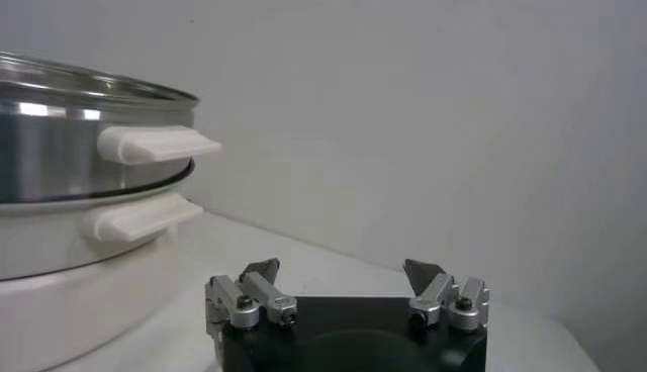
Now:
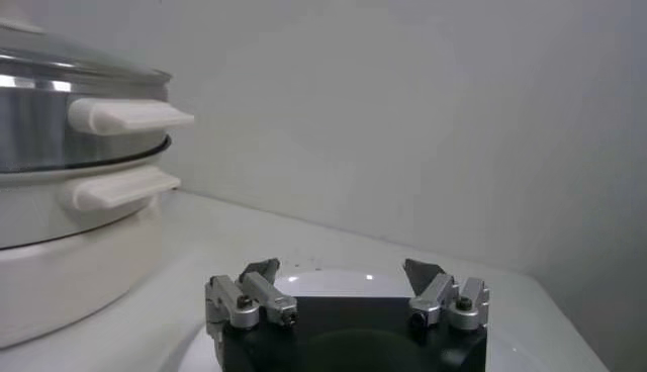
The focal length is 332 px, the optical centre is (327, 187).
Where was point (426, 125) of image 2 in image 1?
[454, 156]
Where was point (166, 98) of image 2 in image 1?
[193, 124]
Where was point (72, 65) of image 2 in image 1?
[103, 93]
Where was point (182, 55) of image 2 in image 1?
[209, 75]
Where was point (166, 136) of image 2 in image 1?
[190, 160]
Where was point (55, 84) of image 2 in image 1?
[85, 112]
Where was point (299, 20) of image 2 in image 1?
[328, 46]
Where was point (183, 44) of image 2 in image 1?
[211, 65]
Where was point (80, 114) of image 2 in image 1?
[109, 145]
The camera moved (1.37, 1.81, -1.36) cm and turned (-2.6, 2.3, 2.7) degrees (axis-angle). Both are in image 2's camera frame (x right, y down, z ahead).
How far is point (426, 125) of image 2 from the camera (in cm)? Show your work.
Match in image 1: (454, 156)
Lens distortion: small
With the camera's turn undone = (454, 156) rotated by (2.6, -2.3, -2.7) degrees = (438, 136)
Parallax in x = 438 - 426 = 12 px
Pixels from centre = 438 - 327 = 111 px
Depth = (focal length · move right - pixels from centre · move ahead) / parallax = (332 · 1.37 - 111 · (-1.36)) / 12 = (454.84 - (-150.96)) / 12 = 605.8 / 12 = 50.5 cm
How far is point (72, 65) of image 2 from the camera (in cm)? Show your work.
Match in image 1: (103, 93)
Lens distortion: small
With the camera's turn undone = (103, 93) rotated by (2.6, -2.3, -2.7) degrees = (75, 85)
Parallax in y = 85 - 65 = 20 px
Pixels from centre = 85 - 187 = -102 px
Depth = (focal length · move down - pixels from centre · move ahead) / parallax = (332 · 1.81 - (-102) · (-1.36)) / 20 = (600.92 - 138.72) / 20 = 462.2 / 20 = 23.1 cm
